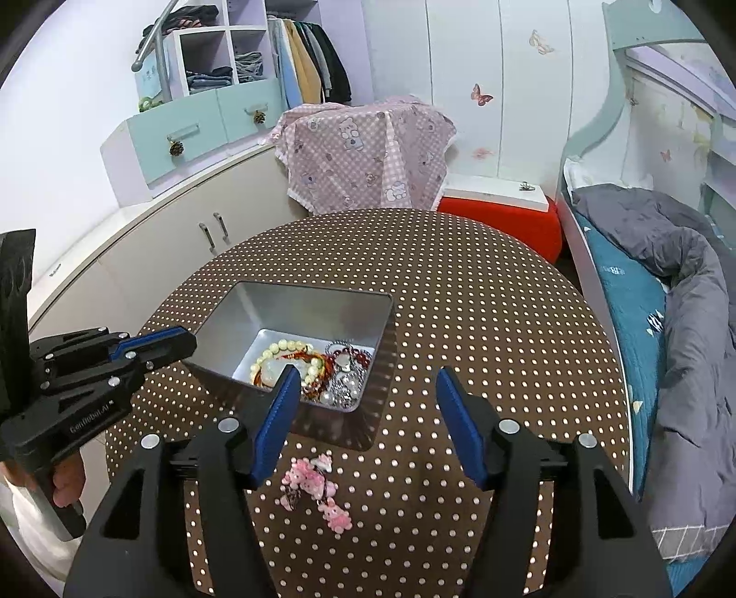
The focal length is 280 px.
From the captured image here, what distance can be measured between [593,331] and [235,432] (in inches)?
12.12

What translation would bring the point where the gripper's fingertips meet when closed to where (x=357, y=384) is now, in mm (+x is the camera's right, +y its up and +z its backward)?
(-9, -28, -86)

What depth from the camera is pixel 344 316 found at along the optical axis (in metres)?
0.225

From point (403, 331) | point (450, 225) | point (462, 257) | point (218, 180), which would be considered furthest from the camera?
point (218, 180)

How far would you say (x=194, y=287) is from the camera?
355 mm

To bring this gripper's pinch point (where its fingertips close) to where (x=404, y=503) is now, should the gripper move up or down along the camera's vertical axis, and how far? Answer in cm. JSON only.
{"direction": "down", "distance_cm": 9.3}

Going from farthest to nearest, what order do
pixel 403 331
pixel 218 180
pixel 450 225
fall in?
pixel 218 180, pixel 450 225, pixel 403 331

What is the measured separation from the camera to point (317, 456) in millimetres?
178

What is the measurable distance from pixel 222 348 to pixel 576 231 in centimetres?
131.4

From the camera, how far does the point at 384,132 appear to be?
0.838 meters

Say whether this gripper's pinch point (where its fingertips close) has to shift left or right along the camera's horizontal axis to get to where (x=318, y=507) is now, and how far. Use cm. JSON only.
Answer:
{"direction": "left", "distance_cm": 3.3}

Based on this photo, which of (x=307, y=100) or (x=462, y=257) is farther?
(x=307, y=100)

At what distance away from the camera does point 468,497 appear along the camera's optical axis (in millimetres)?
143

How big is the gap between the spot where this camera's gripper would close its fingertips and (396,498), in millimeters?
94

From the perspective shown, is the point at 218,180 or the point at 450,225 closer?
the point at 450,225

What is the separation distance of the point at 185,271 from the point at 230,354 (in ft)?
2.209

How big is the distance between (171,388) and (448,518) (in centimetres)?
27.0

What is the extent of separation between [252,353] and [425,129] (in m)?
1.217

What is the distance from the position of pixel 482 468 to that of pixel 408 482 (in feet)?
0.401

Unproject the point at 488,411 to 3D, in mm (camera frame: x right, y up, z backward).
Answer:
(40, -36, -82)

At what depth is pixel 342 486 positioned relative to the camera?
0.524ft

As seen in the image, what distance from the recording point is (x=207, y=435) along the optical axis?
0.212ft

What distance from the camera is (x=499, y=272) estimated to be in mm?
303

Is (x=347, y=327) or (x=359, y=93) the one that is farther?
(x=359, y=93)

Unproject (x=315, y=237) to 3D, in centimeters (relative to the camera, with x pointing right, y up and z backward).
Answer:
(-7.5, 9.3, -40.6)

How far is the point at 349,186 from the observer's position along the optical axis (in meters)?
1.023

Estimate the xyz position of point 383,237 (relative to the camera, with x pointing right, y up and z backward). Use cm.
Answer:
(2.3, 8.7, -38.4)
